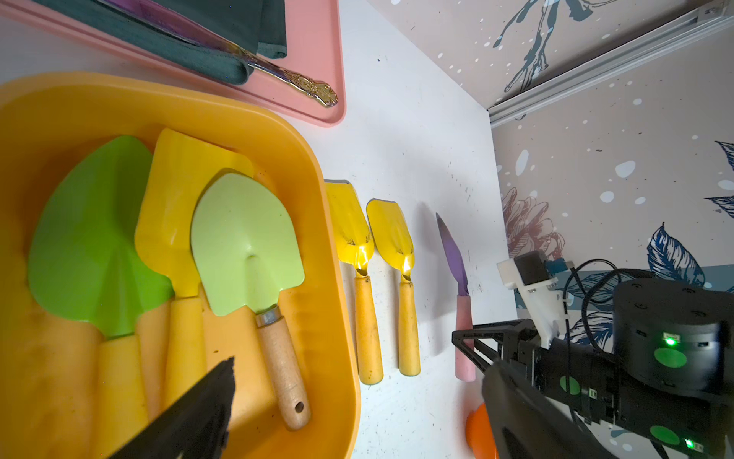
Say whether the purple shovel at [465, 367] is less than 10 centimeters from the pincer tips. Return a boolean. false
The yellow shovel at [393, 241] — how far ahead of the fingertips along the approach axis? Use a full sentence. Counting only the direction the gripper points, the yellow shovel at [393, 241] is ahead of the jaw tips by 206 millimeters.
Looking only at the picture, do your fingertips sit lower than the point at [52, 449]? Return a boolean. False.
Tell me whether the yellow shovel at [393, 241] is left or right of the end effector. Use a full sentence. With respect to the fingers, the yellow shovel at [393, 241] is located on the right.
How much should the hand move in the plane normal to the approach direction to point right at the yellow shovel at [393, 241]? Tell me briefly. Shift 38 millimeters to the right and 69 millimeters down.
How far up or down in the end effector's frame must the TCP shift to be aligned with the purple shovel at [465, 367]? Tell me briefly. Go 210 millimeters down.
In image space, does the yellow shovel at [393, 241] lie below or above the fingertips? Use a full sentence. The yellow shovel at [393, 241] appears above the fingertips in the camera image.
